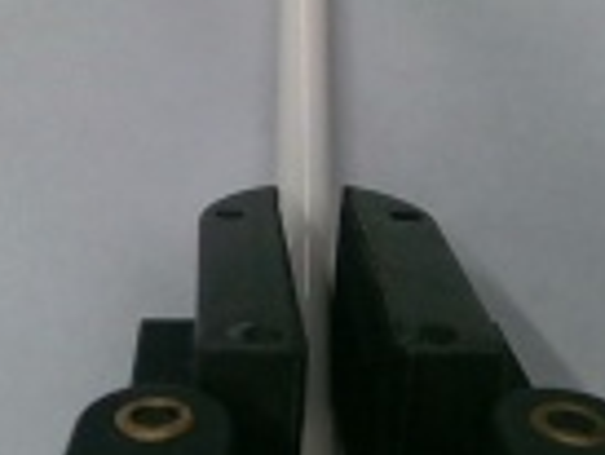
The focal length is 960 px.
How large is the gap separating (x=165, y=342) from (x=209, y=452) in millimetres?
22

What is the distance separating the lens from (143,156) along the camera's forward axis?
0.119 m

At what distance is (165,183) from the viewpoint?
0.386 feet

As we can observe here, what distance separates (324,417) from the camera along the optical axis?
0.294 feet

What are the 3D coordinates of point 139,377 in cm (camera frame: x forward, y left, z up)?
(8.2, 1.4, -1.3)

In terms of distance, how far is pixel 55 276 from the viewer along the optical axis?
11.4 cm

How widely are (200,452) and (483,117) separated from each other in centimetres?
6.9

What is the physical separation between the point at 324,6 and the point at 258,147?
0.021 metres

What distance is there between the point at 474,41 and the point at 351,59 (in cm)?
1.6

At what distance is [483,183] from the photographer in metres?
0.118

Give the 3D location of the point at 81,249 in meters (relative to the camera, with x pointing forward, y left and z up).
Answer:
(0.115, 0.027, -0.003)

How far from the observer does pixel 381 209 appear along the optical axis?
9.3 cm

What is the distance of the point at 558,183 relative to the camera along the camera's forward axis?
11.8 centimetres

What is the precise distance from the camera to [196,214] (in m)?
0.116

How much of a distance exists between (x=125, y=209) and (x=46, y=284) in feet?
0.043

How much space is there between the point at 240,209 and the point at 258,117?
2.8cm

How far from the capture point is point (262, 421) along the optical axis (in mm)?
74

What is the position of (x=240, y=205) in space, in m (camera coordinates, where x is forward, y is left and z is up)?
(0.100, 0.007, 0.002)

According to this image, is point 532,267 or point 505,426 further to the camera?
point 532,267
